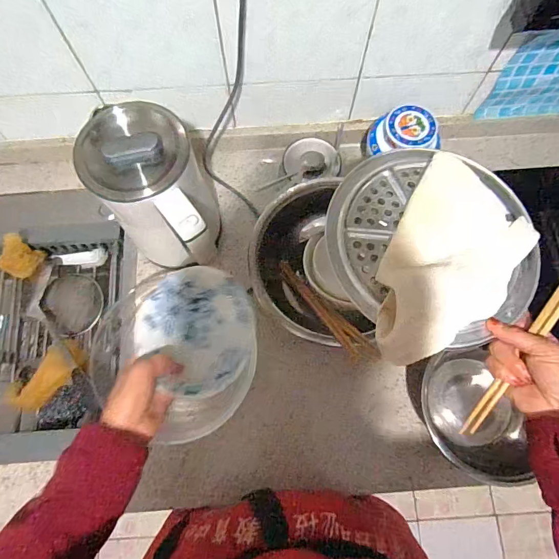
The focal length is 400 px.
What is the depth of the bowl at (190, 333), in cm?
43.2
